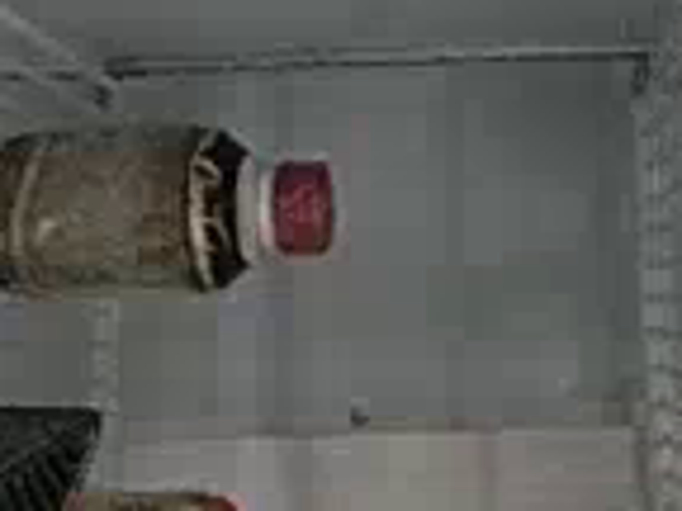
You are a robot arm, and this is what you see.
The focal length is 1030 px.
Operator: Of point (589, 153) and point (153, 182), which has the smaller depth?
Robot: point (153, 182)
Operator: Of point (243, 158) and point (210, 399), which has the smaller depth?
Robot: point (243, 158)
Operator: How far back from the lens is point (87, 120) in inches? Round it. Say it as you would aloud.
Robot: twenty-one inches
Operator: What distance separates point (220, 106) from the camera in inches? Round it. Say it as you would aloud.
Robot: twenty-two inches
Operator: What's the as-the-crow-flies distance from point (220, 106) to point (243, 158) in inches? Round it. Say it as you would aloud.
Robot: six inches
